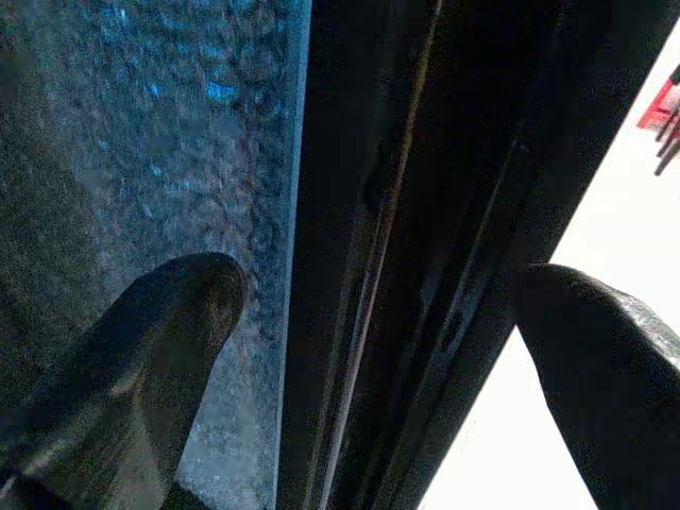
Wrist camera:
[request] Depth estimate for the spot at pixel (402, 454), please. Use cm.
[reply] 21.2
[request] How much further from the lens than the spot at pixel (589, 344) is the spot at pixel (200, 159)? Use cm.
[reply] 4.1
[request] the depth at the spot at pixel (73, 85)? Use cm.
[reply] 12.3
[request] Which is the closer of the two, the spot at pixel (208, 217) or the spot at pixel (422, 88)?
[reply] spot at pixel (422, 88)
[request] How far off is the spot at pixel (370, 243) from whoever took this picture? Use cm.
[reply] 11.1
